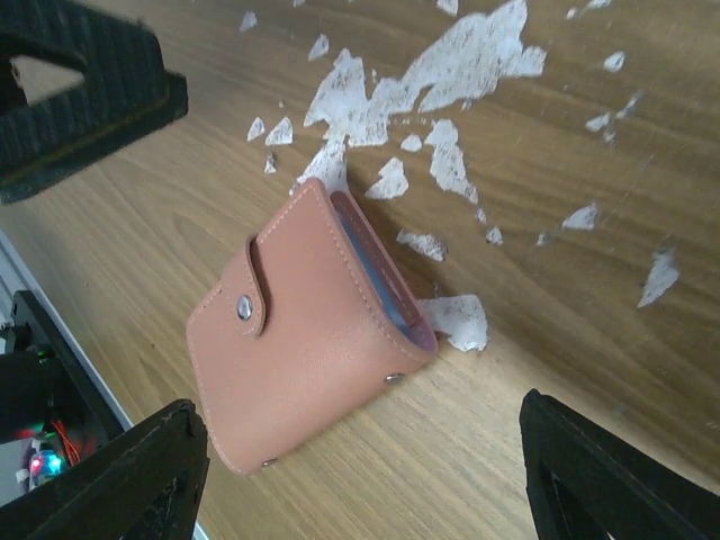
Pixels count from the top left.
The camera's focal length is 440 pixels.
1. Would the card holder at <304, 338> remain out ahead of the end effector after it moves 2.3 cm forward? True or false?
True
2. Does the direction the gripper faces take it within 5 cm of the card holder at <304, 338>? True or false?
True
